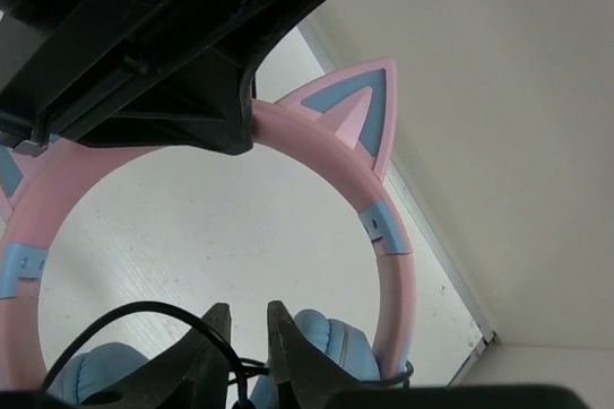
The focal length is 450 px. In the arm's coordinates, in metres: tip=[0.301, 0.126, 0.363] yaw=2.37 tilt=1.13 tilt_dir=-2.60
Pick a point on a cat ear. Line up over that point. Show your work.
Cat ear: at (351, 101)
Going straight down, the gripper lands at: (98, 332)
Offset right in the picture ~ 0.042 m
Offset up in the picture ~ 0.083 m
Picture right, in the arm's axes = (cos(yaw), sin(yaw)) = (cos(2.37), sin(2.37)) = (-0.717, 0.697)
Picture up, in the arm's axes = (-sin(yaw), cos(yaw)) = (-0.697, -0.717)
Move = offset right * picture right + offset up * picture up = 0.042 * (-0.717, 0.697) + 0.083 * (-0.697, -0.717) = (-0.088, -0.030) m
Goal = tip + move = (0.301, 0.126) + (-0.088, -0.030) = (0.213, 0.096) m
Distance to move = sqrt((-0.088)**2 + (-0.030)**2) = 0.093 m
Already lined up (within 0.02 m)? 0.093 >= 0.02, so no
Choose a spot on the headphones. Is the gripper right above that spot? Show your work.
Headphones: at (334, 123)
Going straight down, the gripper lands at: (98, 332)
Offset right in the picture ~ 0.036 m
Offset up in the picture ~ 0.074 m
Picture right, in the arm's axes = (cos(yaw), sin(yaw)) = (cos(2.37), sin(2.37)) = (-0.717, 0.697)
Picture up, in the arm's axes = (-sin(yaw), cos(yaw)) = (-0.697, -0.717)
Move = offset right * picture right + offset up * picture up = 0.036 * (-0.717, 0.697) + 0.074 * (-0.697, -0.717) = (-0.077, -0.028) m
Goal = tip + move = (0.301, 0.126) + (-0.077, -0.028) = (0.224, 0.098) m
Distance to move = sqrt((-0.077)**2 + (-0.028)**2) = 0.082 m
Lined up (within 0.02 m)? 0.082 >= 0.02, so no
